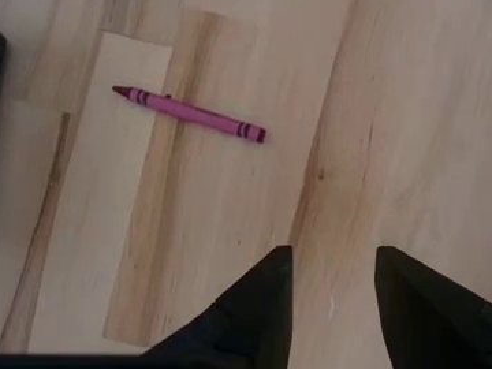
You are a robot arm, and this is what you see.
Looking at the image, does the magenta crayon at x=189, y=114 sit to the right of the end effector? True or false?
False
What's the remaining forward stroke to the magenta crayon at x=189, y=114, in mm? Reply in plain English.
For the fingertips to be even with the magenta crayon at x=189, y=114, the arm must advance 156mm.
